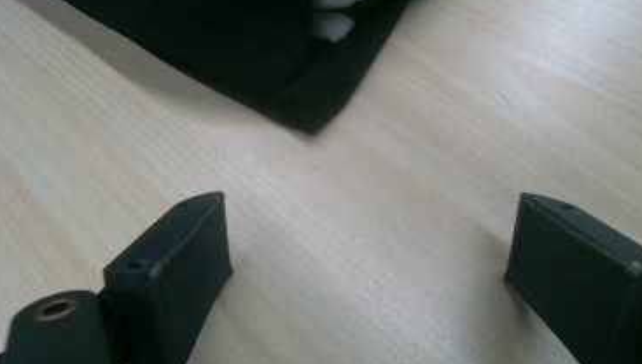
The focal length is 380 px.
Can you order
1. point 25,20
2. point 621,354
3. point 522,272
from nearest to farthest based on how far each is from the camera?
point 621,354 → point 522,272 → point 25,20

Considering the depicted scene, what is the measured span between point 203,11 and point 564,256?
0.12m

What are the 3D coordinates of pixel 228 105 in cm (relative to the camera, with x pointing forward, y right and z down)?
(13.3, -3.2, -2.6)

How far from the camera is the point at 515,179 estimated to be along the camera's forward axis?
116 millimetres

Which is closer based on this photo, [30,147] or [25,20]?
[30,147]

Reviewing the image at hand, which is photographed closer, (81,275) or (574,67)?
(81,275)

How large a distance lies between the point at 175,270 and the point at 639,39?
187mm

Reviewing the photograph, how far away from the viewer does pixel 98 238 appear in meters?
0.11

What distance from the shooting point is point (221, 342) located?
96 millimetres

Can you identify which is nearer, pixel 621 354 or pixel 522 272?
pixel 621 354

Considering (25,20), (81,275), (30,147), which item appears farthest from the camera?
(25,20)

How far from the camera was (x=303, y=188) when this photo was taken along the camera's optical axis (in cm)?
11.6

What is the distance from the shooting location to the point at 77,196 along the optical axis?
0.386 ft

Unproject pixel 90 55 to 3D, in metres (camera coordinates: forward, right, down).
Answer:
(0.148, -0.088, -0.048)

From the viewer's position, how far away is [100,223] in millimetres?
113

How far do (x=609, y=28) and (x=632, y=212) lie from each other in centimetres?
8.6

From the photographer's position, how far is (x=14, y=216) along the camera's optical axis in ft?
0.38

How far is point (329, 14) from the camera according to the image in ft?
0.45

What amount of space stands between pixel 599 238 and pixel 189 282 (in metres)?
0.07

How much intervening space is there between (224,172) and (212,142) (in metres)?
0.01

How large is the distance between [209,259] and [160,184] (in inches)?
1.99

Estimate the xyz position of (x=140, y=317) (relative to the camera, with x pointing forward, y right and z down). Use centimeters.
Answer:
(6.1, -2.9, 2.2)

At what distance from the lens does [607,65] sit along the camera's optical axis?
140 mm
